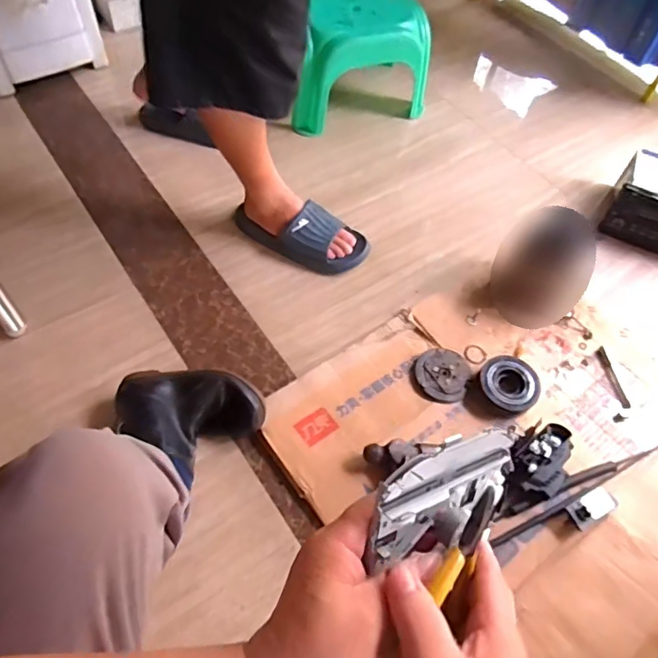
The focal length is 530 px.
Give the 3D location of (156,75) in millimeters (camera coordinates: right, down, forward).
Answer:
(-261, -385, 804)

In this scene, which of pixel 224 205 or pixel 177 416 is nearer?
pixel 177 416

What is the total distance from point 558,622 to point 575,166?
106.5cm

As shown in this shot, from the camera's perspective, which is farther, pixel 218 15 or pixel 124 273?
pixel 124 273

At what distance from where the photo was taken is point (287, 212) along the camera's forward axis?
3.607 feet

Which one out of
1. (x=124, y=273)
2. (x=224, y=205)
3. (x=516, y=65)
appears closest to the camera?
(x=124, y=273)

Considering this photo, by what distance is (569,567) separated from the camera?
78.3 cm

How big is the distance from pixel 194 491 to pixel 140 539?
0.47m

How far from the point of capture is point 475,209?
1235mm

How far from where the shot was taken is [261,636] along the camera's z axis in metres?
0.28

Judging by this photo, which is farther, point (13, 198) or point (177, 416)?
point (13, 198)

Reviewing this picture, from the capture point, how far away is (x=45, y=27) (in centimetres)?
133.5

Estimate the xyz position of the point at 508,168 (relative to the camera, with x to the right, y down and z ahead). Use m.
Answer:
(0.455, -0.407, 1.342)

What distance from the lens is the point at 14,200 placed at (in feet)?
3.62

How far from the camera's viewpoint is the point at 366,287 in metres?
1.07

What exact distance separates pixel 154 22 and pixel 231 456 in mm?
645

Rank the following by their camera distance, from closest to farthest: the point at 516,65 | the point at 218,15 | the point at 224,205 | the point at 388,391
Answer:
1. the point at 218,15
2. the point at 388,391
3. the point at 224,205
4. the point at 516,65

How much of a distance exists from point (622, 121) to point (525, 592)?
131.9cm

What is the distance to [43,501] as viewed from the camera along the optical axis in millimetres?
346

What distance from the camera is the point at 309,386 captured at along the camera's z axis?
92.1 cm

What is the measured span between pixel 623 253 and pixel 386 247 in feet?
1.82

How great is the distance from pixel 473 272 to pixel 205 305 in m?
0.56

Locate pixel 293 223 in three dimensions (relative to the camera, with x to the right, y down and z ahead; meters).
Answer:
(-0.072, -0.211, 1.064)
